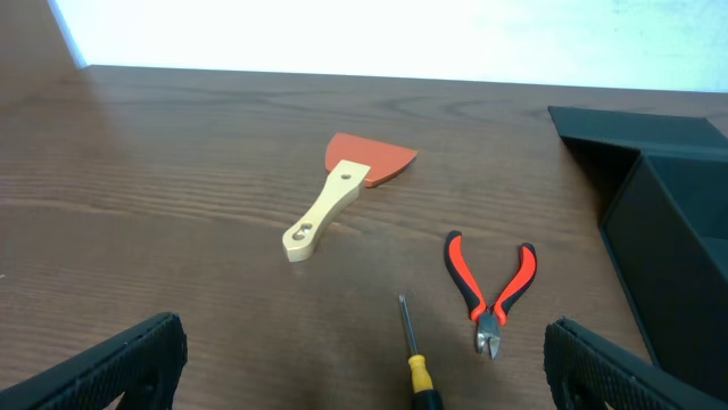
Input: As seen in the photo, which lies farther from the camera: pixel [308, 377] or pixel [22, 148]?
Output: Pixel [22, 148].
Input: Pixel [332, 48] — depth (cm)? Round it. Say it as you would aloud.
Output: Fifty-eight centimetres.
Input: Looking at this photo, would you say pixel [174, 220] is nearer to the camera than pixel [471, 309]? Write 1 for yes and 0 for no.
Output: 0
